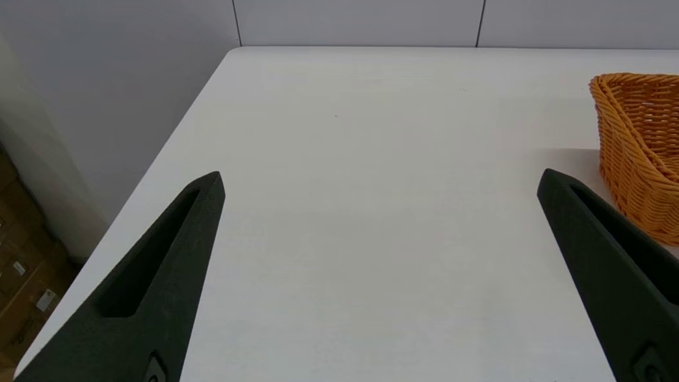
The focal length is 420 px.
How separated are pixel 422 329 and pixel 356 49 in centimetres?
52.2

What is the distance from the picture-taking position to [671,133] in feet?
1.438

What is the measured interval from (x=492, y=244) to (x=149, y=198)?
0.333 meters

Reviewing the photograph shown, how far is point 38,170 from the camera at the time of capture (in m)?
1.021

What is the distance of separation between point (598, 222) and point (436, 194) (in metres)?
0.333

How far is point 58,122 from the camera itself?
861mm

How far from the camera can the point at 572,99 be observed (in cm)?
56.7

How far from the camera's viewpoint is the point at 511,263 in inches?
13.88

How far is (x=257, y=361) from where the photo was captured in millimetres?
292

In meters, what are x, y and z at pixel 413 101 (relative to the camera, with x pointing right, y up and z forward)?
(0.102, 0.122, 0.570)

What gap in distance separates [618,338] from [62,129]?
1.012 metres

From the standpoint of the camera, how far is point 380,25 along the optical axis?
0.689 meters

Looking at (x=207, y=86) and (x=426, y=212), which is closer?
(x=426, y=212)

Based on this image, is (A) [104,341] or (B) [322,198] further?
(B) [322,198]

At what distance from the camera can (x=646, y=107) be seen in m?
0.430

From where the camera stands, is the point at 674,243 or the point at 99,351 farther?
the point at 674,243

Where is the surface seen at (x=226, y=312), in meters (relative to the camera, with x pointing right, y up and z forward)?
(-0.086, -0.094, 0.323)

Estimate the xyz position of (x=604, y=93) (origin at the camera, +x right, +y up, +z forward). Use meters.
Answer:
(0.254, 0.094, 0.391)

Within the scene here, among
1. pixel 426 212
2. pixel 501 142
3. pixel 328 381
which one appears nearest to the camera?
pixel 328 381

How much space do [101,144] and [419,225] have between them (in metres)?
0.766

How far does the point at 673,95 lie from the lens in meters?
0.419

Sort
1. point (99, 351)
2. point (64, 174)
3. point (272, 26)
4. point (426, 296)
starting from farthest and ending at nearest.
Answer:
1. point (64, 174)
2. point (272, 26)
3. point (426, 296)
4. point (99, 351)

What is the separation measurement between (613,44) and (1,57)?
1.117 meters
